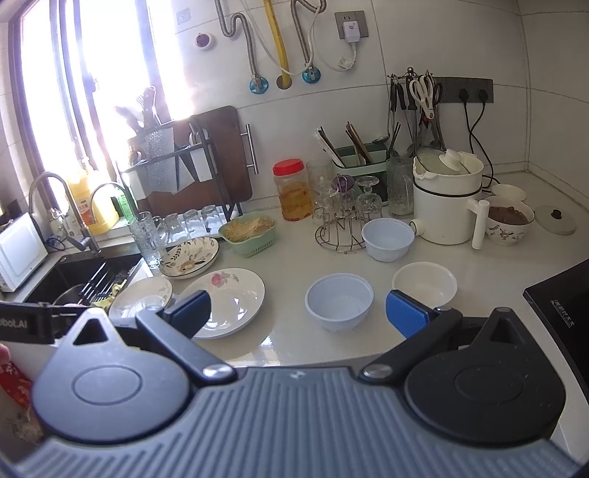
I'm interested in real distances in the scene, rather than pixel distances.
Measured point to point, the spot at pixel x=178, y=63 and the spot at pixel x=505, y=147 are 118cm apart.
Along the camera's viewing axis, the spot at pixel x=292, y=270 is 60cm out.
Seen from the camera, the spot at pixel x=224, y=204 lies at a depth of 74cm.
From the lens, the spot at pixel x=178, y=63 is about 67cm away.
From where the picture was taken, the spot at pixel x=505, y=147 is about 78cm away.
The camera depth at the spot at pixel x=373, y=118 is 76cm.
